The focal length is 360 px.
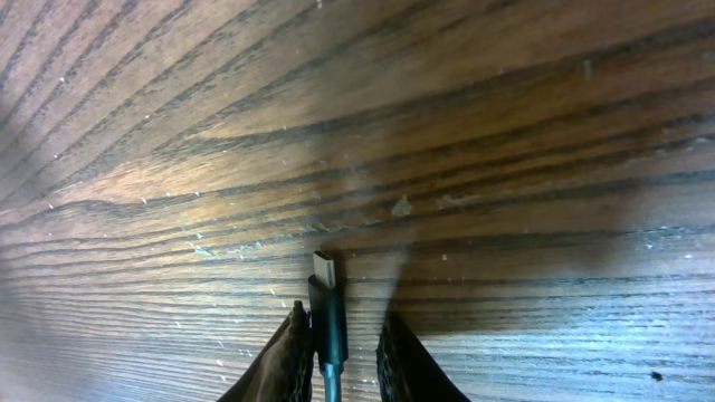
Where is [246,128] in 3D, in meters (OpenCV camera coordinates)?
(-0.025, -0.016, 0.083)

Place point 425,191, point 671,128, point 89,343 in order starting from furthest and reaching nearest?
point 89,343
point 425,191
point 671,128

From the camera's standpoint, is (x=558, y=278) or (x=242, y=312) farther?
(x=242, y=312)

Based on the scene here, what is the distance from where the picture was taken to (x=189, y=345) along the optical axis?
0.148m

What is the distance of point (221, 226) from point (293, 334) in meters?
0.041

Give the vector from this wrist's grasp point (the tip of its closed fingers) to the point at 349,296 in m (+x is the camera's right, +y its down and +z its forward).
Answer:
(-0.001, -0.009, 0.003)

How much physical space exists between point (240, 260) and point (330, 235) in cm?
3.5

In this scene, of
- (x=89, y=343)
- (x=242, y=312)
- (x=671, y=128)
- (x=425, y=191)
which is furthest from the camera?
(x=89, y=343)

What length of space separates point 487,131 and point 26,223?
18.4cm

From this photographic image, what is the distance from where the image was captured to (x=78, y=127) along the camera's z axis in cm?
10.7

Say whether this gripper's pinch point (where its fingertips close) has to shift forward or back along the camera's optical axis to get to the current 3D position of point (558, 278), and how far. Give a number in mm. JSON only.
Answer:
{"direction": "back", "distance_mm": 23}

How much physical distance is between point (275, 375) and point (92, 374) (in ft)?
0.736

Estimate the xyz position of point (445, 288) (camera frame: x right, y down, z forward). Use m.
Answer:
(0.021, 0.021, 0.084)

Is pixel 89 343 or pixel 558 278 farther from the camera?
pixel 89 343

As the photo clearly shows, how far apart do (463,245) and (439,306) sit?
0.063ft

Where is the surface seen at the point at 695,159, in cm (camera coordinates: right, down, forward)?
(5.1, -0.6, 5.4)

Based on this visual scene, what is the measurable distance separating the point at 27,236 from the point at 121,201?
0.259ft

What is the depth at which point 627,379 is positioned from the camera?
7.7 centimetres

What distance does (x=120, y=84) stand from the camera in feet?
0.301

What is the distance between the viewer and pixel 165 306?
139 mm

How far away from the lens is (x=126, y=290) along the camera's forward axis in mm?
146

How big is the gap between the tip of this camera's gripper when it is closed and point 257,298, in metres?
0.036

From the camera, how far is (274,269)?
0.104 meters

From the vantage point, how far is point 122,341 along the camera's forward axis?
0.567 feet

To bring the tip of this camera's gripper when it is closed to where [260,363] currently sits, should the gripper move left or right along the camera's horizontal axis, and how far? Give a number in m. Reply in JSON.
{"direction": "left", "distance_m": 0.017}

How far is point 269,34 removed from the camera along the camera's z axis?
0.230 ft

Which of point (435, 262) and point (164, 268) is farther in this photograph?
point (164, 268)
